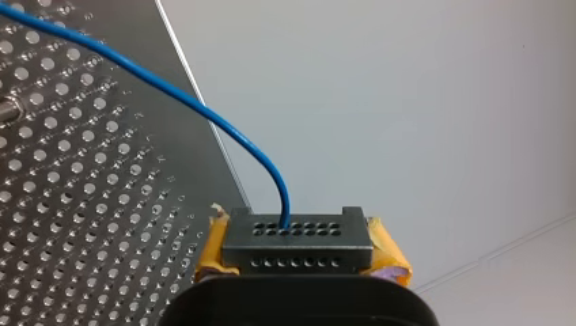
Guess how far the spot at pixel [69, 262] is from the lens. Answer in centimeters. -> 35.7cm
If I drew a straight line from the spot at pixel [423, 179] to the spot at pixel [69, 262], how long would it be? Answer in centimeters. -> 103.2cm
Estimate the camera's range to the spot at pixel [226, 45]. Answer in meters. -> 0.830m
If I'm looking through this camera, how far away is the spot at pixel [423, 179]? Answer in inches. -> 47.5in
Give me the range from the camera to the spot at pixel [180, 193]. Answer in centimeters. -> 36.1cm
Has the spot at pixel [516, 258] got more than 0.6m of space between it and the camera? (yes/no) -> Yes
